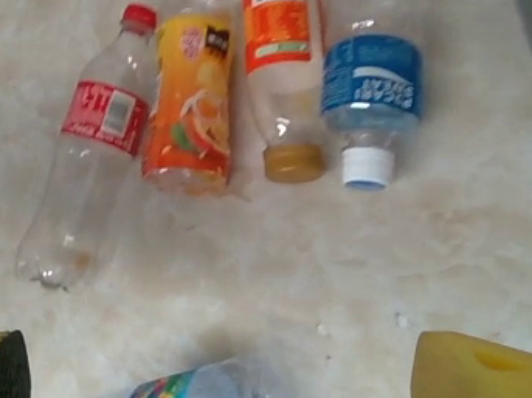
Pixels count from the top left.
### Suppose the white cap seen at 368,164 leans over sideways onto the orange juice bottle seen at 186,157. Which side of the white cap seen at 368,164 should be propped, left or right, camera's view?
left

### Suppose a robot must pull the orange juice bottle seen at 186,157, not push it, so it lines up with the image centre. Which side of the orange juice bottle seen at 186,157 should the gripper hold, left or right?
right

